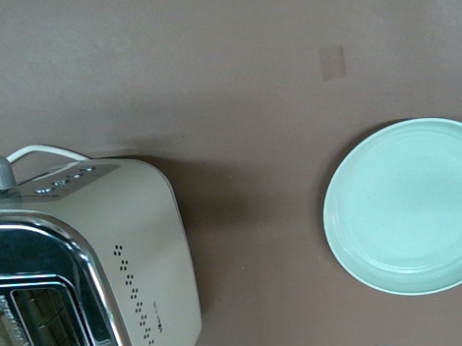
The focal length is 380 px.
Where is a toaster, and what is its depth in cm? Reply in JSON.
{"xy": [80, 253], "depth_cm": 25.8}
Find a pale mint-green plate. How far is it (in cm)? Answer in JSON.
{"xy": [420, 208], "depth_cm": 41.3}
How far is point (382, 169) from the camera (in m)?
0.398
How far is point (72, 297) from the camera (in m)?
0.267
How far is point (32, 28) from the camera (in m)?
0.372
